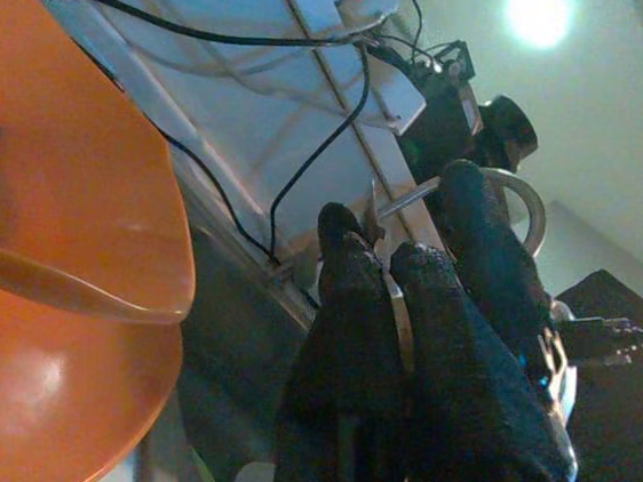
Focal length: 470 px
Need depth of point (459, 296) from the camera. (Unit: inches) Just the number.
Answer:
2.9
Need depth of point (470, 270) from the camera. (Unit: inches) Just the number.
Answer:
6.1
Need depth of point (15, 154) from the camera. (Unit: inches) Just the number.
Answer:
8.5
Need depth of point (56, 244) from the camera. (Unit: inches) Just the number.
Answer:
8.2
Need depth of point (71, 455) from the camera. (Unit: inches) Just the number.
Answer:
6.5
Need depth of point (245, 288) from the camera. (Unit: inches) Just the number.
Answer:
21.8
